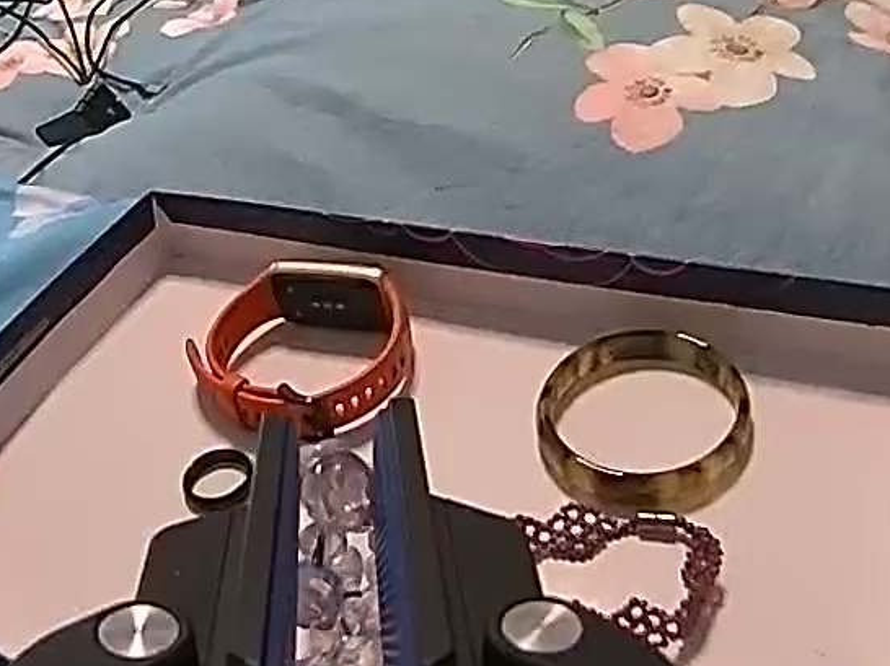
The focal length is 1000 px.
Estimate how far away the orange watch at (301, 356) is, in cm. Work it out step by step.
Actual size ≈ 6.6 cm
Endpoints: (229, 416), (392, 282)
Size in the image = √((392 − 229)² + (416 − 282)²) = 211 px
Distance from the camera = focal length × actual size / size in the image = 1000 × 6.6 / 211 = 31.3 cm
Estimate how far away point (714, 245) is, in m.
0.440
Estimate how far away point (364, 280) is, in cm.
32.0
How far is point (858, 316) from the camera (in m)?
0.257
